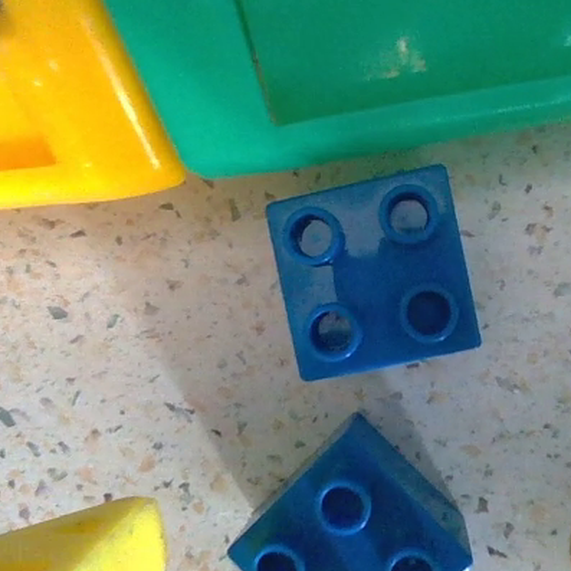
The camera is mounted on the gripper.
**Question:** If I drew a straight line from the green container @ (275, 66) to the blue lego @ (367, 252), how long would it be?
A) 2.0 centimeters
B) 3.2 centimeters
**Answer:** B)

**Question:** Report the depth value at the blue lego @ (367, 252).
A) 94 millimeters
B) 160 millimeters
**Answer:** A)

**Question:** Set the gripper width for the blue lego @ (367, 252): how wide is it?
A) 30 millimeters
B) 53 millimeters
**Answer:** A)

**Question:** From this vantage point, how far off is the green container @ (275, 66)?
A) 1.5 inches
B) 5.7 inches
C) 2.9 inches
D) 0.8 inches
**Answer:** C)

